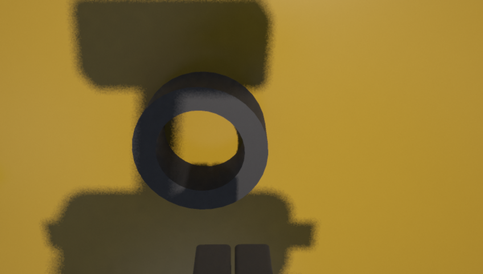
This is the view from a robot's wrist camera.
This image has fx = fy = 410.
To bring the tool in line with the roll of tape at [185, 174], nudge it left.
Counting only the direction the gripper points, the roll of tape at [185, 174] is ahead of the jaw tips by 6.6 cm.
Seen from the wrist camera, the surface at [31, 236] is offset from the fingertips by 9.2 cm left.
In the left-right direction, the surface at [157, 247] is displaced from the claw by 3.5 cm left.
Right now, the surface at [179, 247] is 9.8 cm from the gripper tips.
